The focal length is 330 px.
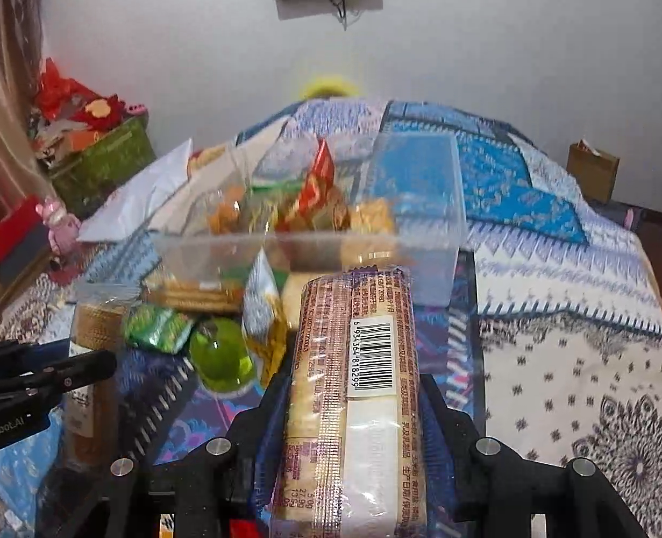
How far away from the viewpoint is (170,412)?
0.202 m

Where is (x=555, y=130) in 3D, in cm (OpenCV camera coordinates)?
(94.1, -62.6, 109.9)

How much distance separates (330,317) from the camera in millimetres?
118

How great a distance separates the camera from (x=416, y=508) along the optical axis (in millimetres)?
68

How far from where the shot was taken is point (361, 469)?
0.077 metres

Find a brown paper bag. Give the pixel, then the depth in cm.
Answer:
(593, 169), 88.9 cm

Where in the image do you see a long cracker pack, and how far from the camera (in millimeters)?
(354,378), 99 millimeters

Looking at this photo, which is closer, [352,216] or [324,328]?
[324,328]

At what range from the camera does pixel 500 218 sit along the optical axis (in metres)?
0.306

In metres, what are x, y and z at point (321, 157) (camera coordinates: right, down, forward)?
(-0.008, -0.086, 0.247)

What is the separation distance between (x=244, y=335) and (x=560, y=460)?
0.202 metres

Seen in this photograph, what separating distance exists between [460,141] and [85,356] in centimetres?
51.8

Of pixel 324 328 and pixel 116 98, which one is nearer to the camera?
pixel 324 328

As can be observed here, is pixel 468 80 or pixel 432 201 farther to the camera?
pixel 468 80

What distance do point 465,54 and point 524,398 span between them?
1.319 meters

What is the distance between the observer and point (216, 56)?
1.203m

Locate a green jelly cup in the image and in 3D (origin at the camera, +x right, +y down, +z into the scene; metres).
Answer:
[221,355], at (-0.074, 0.056, 0.208)

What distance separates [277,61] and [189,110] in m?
0.516

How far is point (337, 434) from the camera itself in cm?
8.6

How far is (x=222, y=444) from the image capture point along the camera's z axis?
0.073 meters
